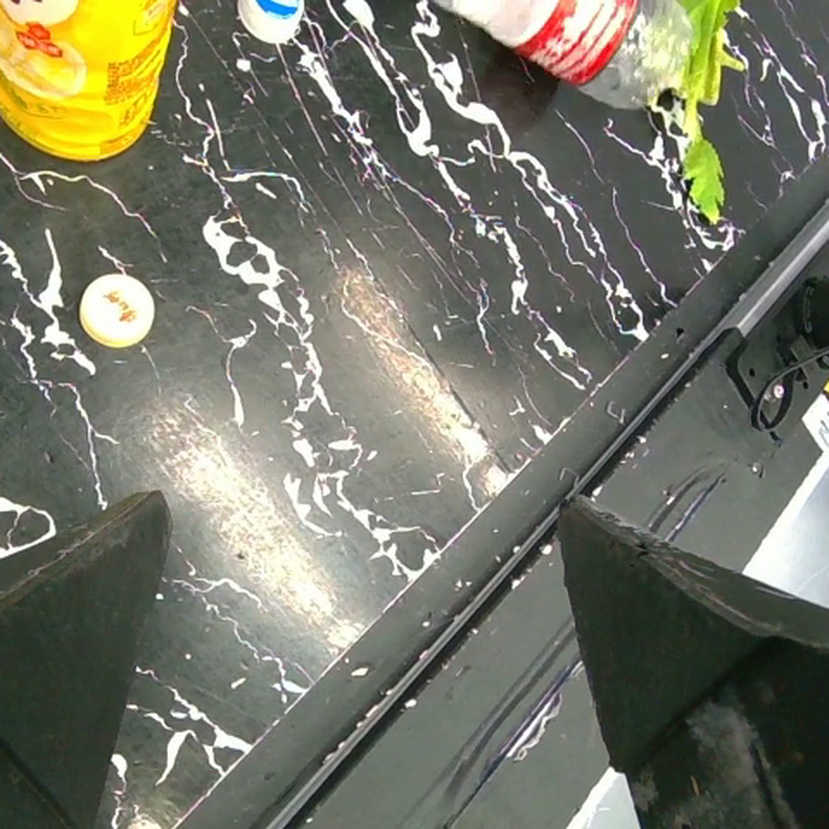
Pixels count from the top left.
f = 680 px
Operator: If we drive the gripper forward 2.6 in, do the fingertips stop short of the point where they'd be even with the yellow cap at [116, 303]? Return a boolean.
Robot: true
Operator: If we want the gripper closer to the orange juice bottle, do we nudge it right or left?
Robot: left
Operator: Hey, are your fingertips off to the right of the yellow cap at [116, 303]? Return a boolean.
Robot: true
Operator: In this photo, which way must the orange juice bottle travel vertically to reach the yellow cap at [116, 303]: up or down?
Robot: down
